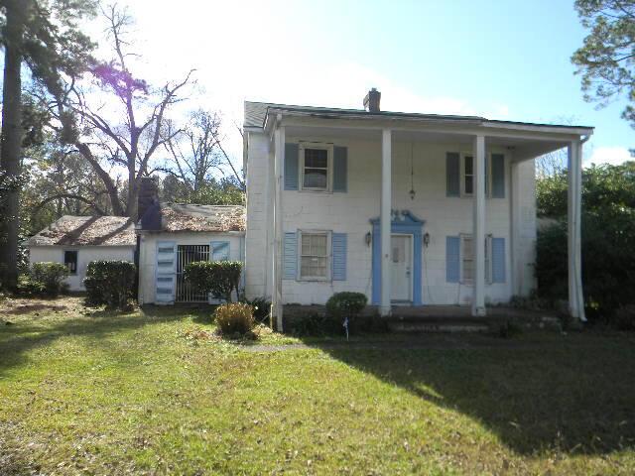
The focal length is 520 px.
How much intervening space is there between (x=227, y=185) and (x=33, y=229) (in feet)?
46.9

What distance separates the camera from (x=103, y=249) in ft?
81.4

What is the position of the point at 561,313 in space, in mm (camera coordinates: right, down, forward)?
(6111, 1904, 13039)

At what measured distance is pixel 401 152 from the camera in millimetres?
15039

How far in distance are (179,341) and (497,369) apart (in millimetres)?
5835

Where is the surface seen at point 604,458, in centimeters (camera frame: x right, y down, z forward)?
(251, 193, 454)

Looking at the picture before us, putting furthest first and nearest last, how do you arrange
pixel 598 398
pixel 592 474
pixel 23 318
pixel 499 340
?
pixel 23 318
pixel 499 340
pixel 598 398
pixel 592 474

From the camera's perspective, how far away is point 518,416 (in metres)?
5.59

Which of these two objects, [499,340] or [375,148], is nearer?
[499,340]

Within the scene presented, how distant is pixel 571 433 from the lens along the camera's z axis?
16.8 ft

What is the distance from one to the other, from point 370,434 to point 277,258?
7091 millimetres

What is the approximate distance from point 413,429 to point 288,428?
48.5 inches

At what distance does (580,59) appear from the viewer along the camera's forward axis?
56.1 feet

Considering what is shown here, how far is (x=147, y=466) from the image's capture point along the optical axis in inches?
167

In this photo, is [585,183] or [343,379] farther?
[585,183]

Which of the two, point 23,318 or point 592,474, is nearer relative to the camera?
point 592,474

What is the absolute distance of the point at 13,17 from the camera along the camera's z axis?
21297 mm

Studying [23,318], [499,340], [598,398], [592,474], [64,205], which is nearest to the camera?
[592,474]

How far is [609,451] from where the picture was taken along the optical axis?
15.4 feet

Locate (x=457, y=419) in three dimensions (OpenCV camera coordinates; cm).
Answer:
(148, 191, 546)

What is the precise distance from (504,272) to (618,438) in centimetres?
1081

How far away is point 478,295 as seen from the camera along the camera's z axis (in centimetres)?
1237

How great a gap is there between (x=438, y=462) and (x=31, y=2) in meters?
24.8
